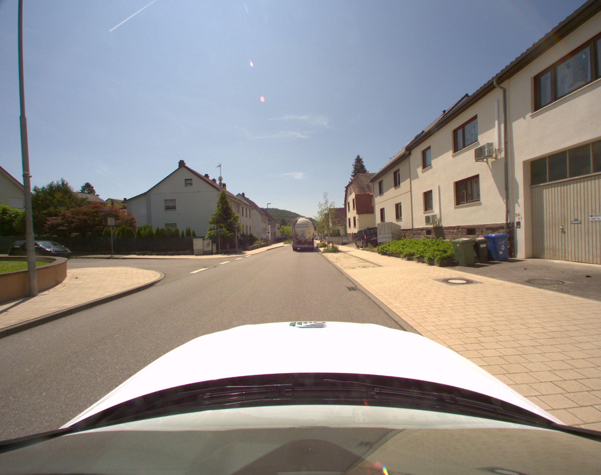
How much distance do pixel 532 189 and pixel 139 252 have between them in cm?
2532

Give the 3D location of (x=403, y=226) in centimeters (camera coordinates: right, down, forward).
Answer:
(818, -79, 1865)

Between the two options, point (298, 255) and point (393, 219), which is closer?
point (298, 255)

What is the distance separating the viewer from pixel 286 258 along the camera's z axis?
16460mm

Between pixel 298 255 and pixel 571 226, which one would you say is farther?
pixel 298 255

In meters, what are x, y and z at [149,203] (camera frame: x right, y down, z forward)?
(-19.14, -4.02, 27.81)

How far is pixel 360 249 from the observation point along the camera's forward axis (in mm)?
21249

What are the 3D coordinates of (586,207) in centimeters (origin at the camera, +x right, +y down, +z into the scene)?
(875, -88, 699)

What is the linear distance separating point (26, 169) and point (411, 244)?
1548cm

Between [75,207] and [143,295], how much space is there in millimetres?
24607

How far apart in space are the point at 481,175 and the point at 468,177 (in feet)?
2.95

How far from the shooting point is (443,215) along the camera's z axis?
44.3ft

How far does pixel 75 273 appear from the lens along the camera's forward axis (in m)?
9.51

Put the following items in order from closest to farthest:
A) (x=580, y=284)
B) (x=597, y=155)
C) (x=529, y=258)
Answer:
1. (x=580, y=284)
2. (x=597, y=155)
3. (x=529, y=258)

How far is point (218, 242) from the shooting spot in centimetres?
2212

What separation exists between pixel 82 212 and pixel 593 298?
3062 centimetres

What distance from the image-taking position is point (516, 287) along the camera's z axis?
536 centimetres

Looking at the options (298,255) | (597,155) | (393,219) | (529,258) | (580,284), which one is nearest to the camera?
(580,284)

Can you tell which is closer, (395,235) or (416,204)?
(416,204)

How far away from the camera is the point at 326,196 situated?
22.2 meters

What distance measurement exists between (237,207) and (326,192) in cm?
1771

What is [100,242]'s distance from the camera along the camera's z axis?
19537 millimetres

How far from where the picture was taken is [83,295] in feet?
19.3
